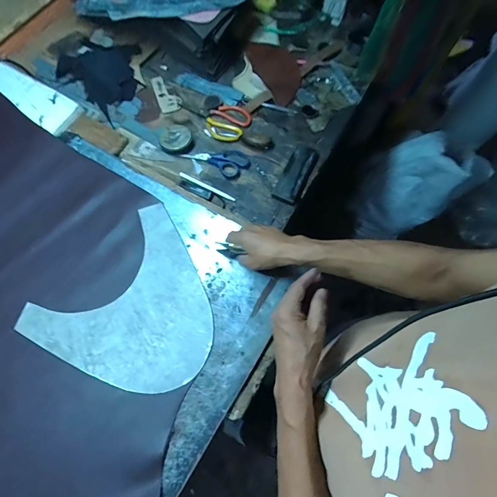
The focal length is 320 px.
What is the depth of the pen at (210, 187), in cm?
72.1
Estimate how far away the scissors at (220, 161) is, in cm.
74.7
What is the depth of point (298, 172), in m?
0.713
